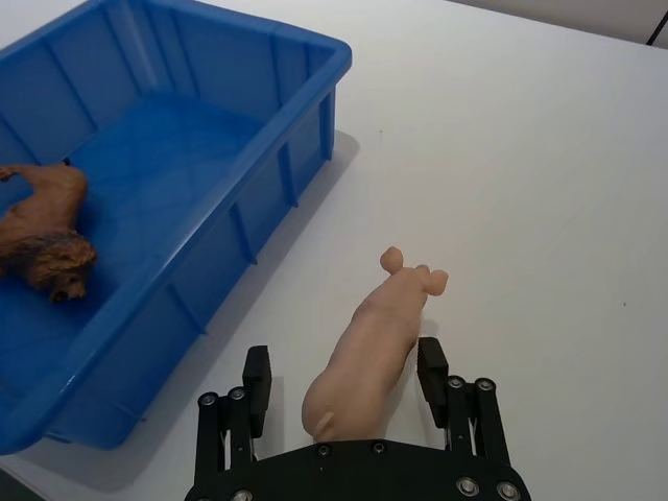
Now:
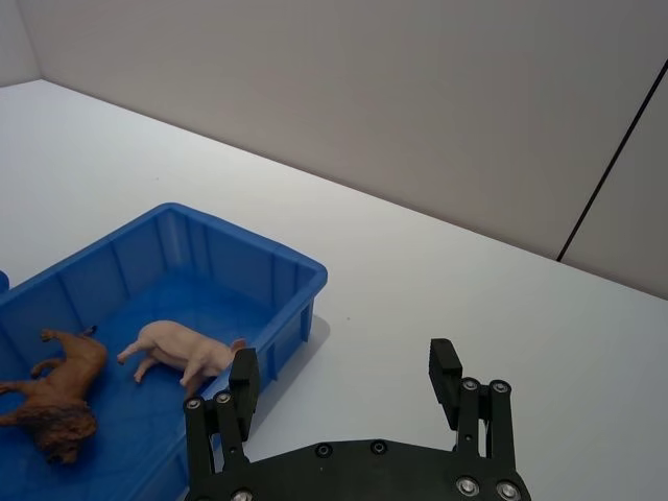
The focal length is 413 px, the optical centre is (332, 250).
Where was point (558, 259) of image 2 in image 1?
[649, 42]
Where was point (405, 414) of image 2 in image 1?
[466, 233]
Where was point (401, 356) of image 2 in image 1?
[453, 168]
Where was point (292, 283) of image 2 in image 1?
[303, 80]
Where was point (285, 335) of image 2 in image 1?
[301, 143]
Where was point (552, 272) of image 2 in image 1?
[642, 57]
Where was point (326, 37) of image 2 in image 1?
out of view
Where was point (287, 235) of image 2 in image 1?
hidden
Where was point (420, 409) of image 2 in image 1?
[484, 226]
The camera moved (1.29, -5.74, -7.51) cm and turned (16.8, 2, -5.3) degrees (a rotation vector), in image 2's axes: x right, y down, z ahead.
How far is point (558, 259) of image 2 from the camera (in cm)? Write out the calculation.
Match in image 1: (649, 42)
Lens distortion: small
Corrected for the turn = (649, 42) rotated by (-16.8, -2, 5.3) degrees = (612, 206)
Parallax in x = 612 - 558 = 54 px
Pixels from centre = 612 - 332 = 280 px
Depth = (focal length * move right - pixels from centre * move ahead) / parallax = (413 * 1.29 - 280 * (-7.51)) / 54 = (532.77 - (-2102.8)) / 54 = 2635.57 / 54 = 48.8 cm
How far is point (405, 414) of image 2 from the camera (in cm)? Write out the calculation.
Match in image 1: (466, 233)
Lens distortion: small
Corrected for the turn = (466, 233) rotated by (-16.8, -2, 5.3) degrees = (450, 368)
Parallax in y = 368 - 414 = -46 px
Pixels from centre = 368 - 250 = 118 px
Depth = (focal length * move down - pixels from centre * move ahead) / parallax = (413 * (-5.74) - 118 * (-7.51)) / (-46) = (-2370.62 - (-886.18)) / (-46) = -1484.44 / (-46) = 32.3 cm
